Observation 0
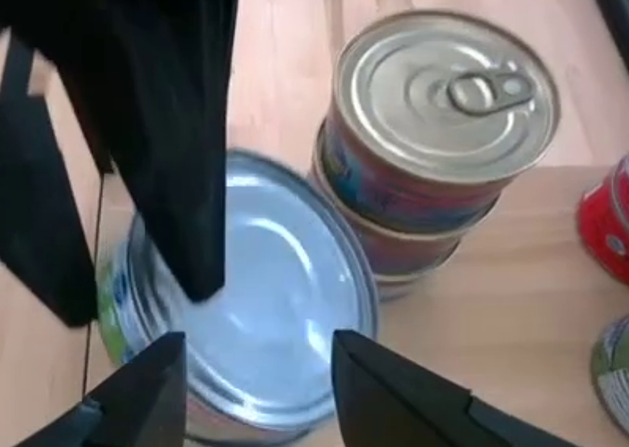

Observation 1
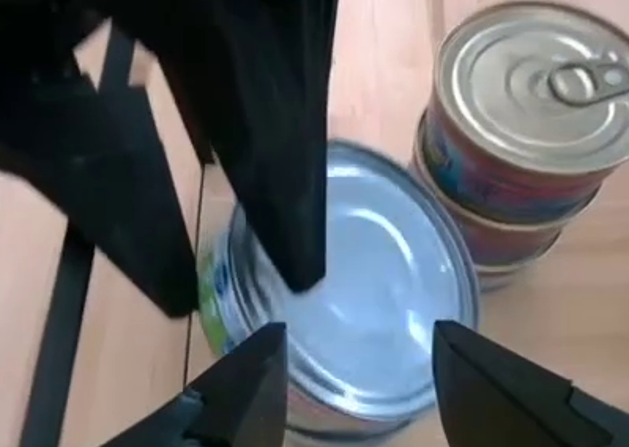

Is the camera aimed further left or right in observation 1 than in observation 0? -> left
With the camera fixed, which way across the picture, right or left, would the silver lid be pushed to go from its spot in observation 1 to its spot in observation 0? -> left
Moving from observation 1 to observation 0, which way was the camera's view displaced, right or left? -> right
